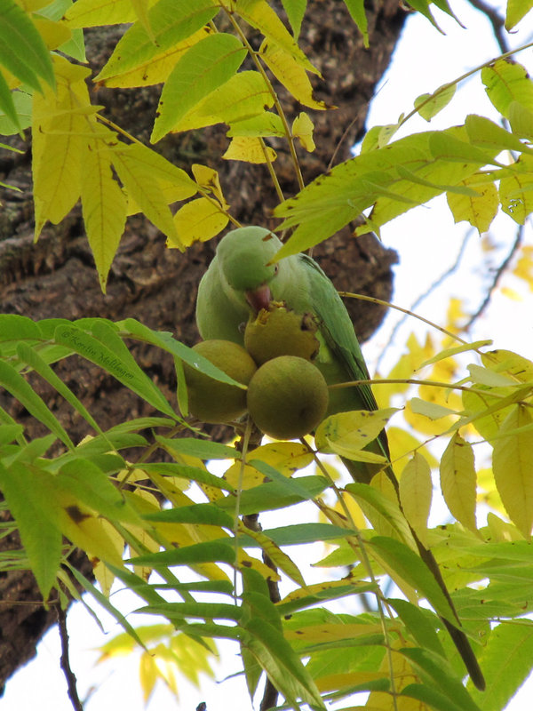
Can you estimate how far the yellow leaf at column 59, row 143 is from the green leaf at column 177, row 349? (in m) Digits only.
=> 0.169
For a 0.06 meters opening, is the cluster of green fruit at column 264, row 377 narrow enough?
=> No
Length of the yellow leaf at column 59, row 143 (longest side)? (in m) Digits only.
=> 0.108
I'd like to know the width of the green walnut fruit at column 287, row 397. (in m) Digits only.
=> 0.050
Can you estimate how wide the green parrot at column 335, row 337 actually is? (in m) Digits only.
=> 0.108
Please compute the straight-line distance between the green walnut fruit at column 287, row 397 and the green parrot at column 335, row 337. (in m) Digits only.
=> 0.243
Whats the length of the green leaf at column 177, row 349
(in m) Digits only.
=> 0.074
